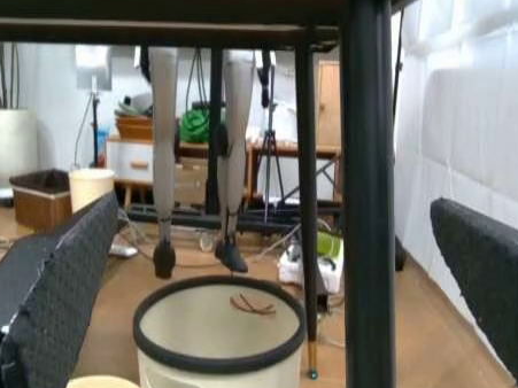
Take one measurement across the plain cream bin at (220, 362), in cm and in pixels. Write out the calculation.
True size ≈ 18.9 cm
Edges: (139, 364), (298, 361)
Size in the image = √((298 - 139)² + (364 - 361)²) = 159 px
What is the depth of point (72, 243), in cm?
8.5
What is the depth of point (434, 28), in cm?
162.5
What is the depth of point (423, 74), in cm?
175.6
